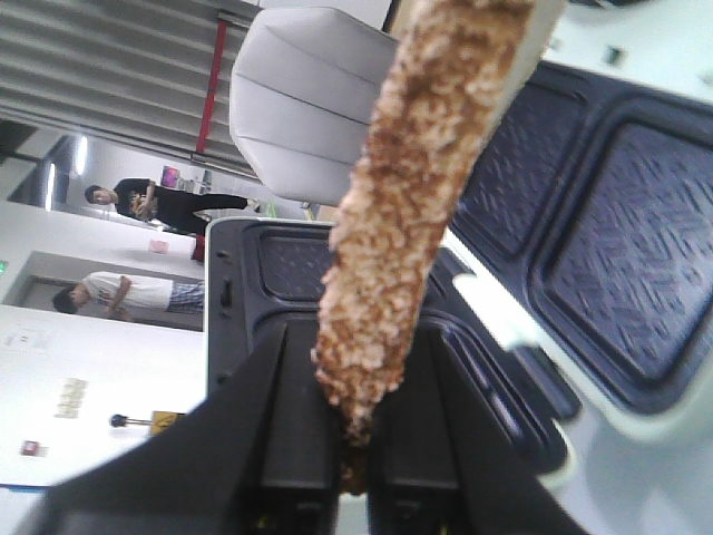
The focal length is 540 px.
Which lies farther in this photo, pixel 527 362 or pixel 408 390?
pixel 527 362

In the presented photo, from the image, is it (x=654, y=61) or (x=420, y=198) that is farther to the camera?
(x=654, y=61)

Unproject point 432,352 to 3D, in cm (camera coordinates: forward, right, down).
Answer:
(10.1, 1.4, 2.0)

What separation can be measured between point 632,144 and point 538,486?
269mm

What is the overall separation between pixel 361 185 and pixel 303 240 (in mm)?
304

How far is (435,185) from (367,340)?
1.08 inches

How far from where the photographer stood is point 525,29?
7.3cm

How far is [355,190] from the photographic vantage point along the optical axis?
8.4cm

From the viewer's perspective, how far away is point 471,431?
0.081m

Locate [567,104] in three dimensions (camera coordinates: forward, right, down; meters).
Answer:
(0.347, 0.133, -0.087)

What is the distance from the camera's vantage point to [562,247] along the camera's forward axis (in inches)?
12.89

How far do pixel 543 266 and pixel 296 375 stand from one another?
0.273 meters

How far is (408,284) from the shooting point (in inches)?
3.36

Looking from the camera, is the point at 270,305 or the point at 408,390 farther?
the point at 270,305

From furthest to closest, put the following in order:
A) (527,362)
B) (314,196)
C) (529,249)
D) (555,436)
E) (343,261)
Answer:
(314,196) → (529,249) → (527,362) → (555,436) → (343,261)

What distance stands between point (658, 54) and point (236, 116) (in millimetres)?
1285

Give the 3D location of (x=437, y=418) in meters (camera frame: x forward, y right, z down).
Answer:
(0.084, 0.012, 0.027)

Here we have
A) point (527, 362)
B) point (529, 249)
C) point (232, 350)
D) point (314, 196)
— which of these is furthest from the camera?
point (314, 196)

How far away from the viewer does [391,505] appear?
7.3cm

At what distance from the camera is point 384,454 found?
0.251ft

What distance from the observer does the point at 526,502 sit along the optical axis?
0.069 metres

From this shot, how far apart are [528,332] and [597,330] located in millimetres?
48

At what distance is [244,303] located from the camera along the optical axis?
1.031ft
